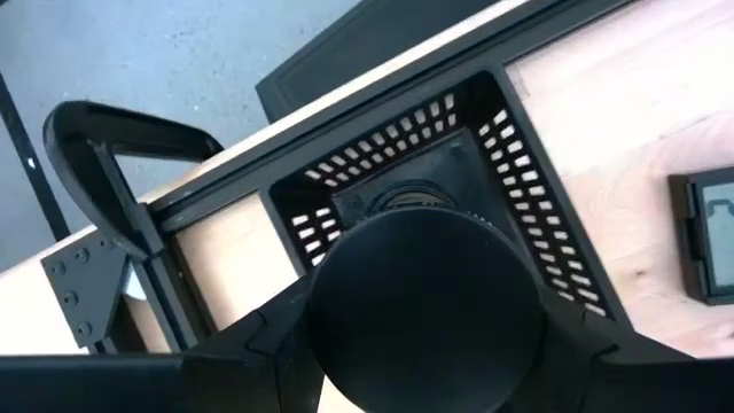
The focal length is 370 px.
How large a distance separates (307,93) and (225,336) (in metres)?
0.562

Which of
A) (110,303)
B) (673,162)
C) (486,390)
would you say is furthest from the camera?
(110,303)

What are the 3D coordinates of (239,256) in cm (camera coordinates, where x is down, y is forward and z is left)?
(2.8, 22.6, 8.0)

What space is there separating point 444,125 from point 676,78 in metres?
0.111

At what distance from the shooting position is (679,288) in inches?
7.14

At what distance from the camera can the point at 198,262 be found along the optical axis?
0.233 meters

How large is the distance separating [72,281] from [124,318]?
3.7 cm

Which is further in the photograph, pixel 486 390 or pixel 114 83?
pixel 114 83

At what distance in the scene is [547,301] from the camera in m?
0.078

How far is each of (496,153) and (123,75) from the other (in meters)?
1.413

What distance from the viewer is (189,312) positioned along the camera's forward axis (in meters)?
0.222

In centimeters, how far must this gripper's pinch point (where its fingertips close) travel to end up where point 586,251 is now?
7.8

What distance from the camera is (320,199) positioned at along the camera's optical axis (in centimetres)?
19.8

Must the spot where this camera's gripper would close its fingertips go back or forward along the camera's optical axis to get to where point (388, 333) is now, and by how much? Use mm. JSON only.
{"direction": "back", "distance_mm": 37}

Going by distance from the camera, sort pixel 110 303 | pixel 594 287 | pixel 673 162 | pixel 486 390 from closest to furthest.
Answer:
pixel 486 390 → pixel 594 287 → pixel 673 162 → pixel 110 303

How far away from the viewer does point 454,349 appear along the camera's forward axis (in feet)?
0.235

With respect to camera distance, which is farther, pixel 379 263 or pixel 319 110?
pixel 319 110

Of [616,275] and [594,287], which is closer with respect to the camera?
[594,287]

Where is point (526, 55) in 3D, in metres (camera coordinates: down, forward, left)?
(-0.076, 0.182, -0.078)

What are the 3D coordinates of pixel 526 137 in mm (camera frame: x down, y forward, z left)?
(-28, 141, -60)

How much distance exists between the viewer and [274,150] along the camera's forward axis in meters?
0.198

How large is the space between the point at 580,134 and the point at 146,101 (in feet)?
4.443

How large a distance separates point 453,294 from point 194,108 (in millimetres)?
1283

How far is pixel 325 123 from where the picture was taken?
0.187 meters

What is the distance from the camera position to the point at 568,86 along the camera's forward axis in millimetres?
184

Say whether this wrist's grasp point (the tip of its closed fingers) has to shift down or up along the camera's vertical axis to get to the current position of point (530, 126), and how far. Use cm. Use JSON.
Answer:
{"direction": "up", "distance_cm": 5.1}

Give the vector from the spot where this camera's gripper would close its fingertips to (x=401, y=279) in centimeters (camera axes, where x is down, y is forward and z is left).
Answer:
(-0.6, -3.8, 0.4)
